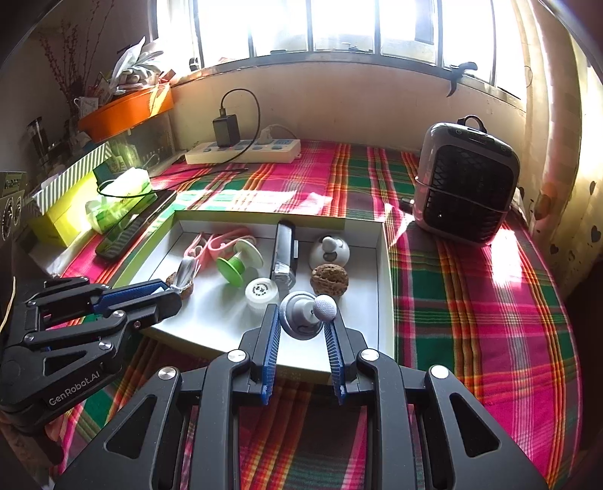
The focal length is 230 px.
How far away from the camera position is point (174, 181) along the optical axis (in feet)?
1.299

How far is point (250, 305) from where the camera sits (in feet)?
0.624

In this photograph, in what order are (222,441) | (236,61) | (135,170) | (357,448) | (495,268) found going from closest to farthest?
(222,441), (357,448), (495,268), (135,170), (236,61)

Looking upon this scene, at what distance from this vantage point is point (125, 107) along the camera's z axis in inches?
12.31

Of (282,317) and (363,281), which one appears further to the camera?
(363,281)

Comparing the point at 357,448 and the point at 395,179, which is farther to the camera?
the point at 395,179

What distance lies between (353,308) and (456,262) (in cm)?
13.7

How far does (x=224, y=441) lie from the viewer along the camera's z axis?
1.63 inches

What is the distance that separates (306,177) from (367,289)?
229 millimetres

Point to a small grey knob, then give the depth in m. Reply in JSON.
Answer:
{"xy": [302, 315], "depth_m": 0.110}

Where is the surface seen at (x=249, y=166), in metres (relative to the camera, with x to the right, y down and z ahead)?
(-0.094, -0.160, 0.403)

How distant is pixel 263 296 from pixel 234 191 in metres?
0.216

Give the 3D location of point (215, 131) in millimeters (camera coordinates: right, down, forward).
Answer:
(-175, -251, 412)

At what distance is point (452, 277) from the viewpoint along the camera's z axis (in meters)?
0.202

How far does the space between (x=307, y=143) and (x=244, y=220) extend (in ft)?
1.076

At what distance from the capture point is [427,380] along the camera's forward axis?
0.062m

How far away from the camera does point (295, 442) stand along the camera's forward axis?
11.6cm

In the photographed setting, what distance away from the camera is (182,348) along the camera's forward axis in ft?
0.494
